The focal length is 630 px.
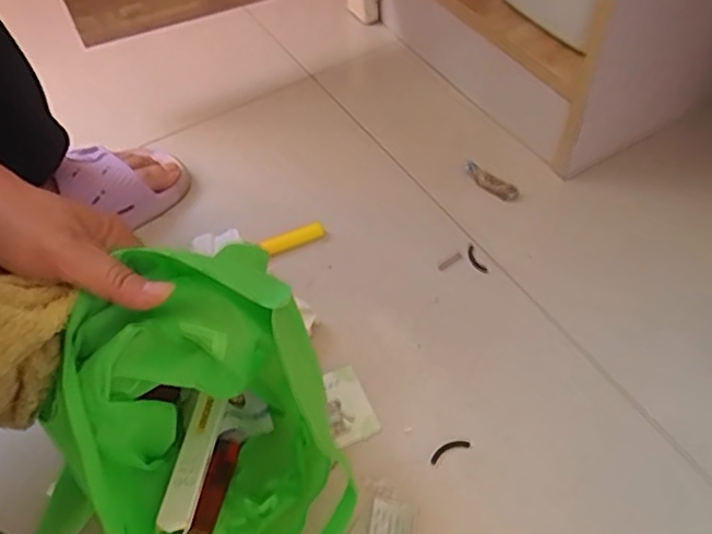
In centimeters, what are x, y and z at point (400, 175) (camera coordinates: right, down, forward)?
(4.4, -9.0, 62.8)

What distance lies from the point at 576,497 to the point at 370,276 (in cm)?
24.0

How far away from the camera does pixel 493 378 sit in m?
0.480

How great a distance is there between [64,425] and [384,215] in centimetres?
35.3

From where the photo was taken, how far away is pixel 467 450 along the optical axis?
0.445m

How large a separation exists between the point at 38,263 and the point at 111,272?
0.108 feet

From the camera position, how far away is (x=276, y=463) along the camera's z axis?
0.435 metres

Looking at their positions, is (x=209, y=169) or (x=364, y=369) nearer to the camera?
(x=364, y=369)

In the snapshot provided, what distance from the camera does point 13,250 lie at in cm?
30.3

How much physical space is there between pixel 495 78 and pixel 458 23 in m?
0.069

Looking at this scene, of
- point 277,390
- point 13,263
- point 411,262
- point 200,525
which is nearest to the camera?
point 13,263

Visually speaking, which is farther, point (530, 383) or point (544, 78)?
point (544, 78)

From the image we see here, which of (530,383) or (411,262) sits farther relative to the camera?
(411,262)

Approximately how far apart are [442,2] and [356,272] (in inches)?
12.11

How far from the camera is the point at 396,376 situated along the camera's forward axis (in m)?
0.484

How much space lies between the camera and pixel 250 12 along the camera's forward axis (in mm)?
843

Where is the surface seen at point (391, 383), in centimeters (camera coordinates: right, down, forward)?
(2.8, 9.0, 48.1)

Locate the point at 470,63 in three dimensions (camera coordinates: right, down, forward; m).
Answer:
(0.119, -0.210, 0.663)

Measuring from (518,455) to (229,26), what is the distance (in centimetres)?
70.5

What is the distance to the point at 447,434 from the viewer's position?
452mm

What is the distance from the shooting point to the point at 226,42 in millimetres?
903

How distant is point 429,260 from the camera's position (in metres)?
0.554

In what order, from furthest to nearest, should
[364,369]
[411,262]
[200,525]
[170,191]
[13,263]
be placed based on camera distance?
[170,191]
[411,262]
[364,369]
[200,525]
[13,263]
